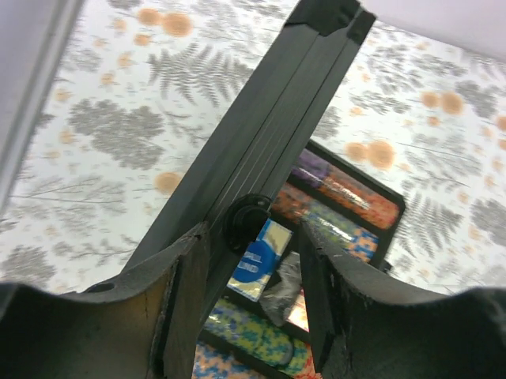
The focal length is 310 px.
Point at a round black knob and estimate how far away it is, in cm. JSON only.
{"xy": [249, 217], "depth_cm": 16.1}
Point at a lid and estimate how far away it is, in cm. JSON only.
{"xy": [269, 134], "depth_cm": 17.4}
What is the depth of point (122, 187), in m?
0.401
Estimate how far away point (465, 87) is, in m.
0.534
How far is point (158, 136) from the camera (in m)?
0.421
